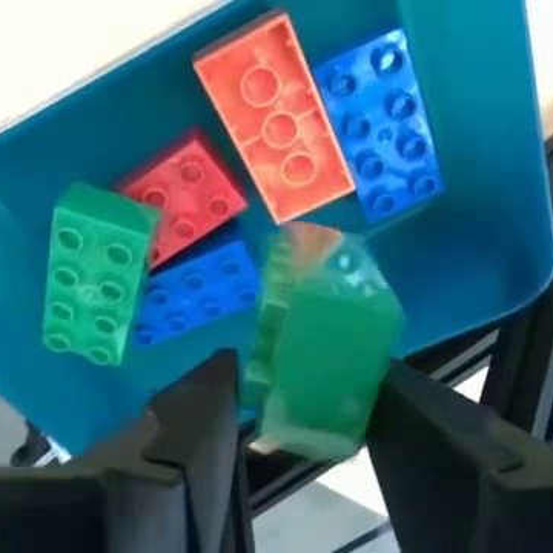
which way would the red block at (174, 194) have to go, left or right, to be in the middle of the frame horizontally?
Right.
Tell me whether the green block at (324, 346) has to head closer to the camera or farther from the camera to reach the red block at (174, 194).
Farther.
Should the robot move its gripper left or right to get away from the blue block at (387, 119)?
Left.
